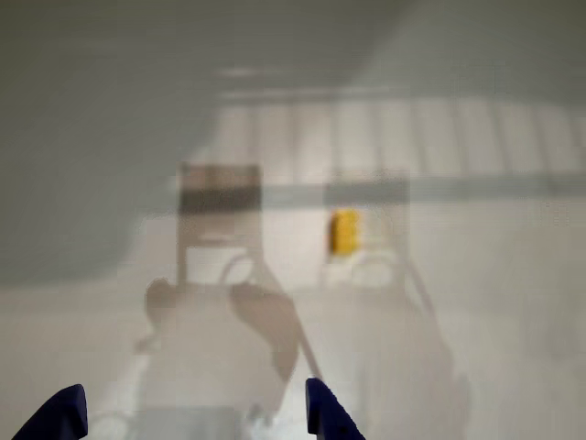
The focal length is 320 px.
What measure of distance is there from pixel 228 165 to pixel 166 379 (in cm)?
14.2

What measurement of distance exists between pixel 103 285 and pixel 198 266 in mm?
60

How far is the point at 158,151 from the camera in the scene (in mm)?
222

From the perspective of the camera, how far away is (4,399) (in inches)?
7.13

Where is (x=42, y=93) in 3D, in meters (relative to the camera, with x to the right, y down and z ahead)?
(-0.182, -0.096, 0.231)

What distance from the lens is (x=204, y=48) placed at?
0.798ft

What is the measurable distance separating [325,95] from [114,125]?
0.152 metres

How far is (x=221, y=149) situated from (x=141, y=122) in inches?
2.33

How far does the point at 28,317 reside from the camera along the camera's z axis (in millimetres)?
190

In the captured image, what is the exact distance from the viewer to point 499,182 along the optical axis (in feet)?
0.748

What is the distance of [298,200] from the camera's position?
0.221 metres

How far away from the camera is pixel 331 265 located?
0.213 m

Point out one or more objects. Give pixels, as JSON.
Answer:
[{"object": "yellow lego brick", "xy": [344, 232]}]

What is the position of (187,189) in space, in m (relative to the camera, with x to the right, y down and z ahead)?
(-0.071, -0.024, 0.218)

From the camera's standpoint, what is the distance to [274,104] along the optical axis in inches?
9.21
